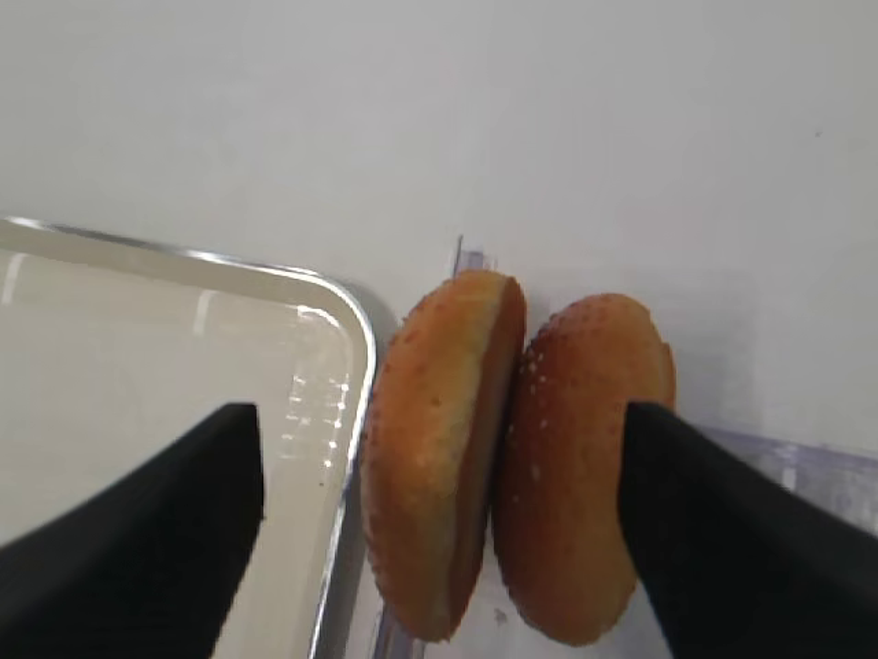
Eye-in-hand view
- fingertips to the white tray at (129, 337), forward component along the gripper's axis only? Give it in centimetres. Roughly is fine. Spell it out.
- Thirteen centimetres.
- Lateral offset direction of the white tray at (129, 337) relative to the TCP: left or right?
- Left.
